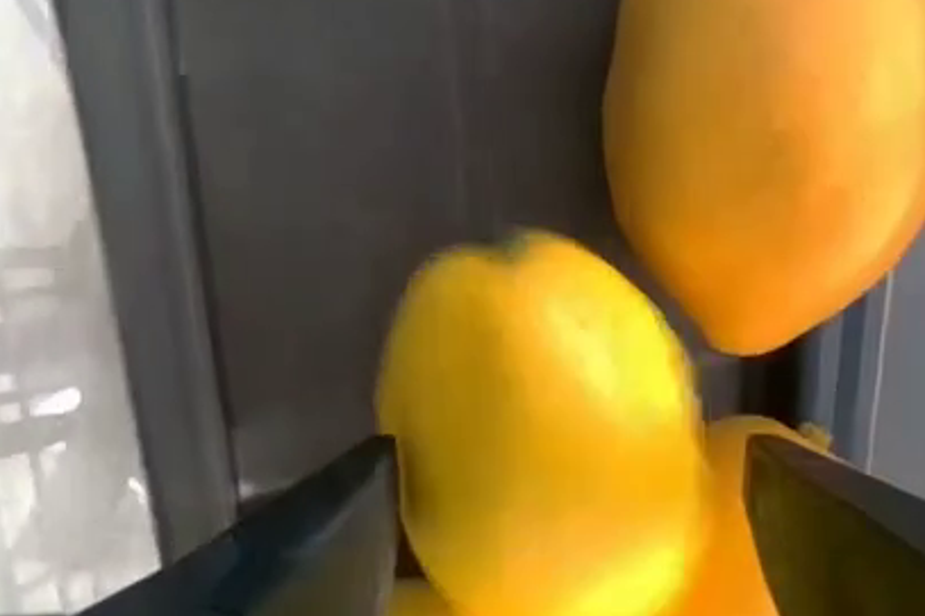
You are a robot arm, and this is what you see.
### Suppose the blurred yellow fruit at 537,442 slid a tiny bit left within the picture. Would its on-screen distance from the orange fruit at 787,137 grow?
Yes.

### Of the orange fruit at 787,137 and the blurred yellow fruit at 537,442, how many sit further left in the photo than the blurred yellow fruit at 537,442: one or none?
None.

